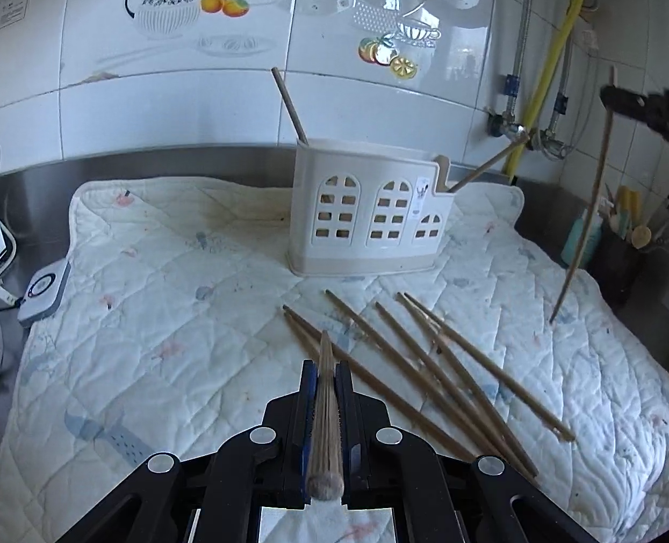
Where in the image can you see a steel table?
(35, 192)

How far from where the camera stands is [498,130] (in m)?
0.516

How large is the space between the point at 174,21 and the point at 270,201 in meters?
0.296

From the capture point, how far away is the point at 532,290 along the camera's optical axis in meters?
0.421

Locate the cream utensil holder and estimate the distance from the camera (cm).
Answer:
[368, 208], 34.6 cm

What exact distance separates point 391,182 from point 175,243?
27.3cm

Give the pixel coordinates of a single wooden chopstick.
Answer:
(325,412)

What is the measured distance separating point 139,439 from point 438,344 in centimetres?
26.8

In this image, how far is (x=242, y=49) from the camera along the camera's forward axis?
1.171ft

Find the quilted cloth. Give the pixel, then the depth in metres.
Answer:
[164,326], 0.267 metres

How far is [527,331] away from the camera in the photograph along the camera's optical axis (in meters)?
0.339

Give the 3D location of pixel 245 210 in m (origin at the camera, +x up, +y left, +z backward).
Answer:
(0.085, 0.124, -0.445)

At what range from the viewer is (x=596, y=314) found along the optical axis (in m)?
0.389

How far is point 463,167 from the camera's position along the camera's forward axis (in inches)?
21.03

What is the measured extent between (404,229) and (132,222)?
0.357 metres

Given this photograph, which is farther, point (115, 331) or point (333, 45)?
point (333, 45)

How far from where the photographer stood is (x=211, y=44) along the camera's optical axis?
1.114 ft

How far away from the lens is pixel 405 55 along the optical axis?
0.421 meters

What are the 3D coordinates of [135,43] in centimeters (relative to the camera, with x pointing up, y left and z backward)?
(30.5, 25.8, -29.9)

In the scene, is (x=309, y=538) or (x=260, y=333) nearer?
(x=309, y=538)
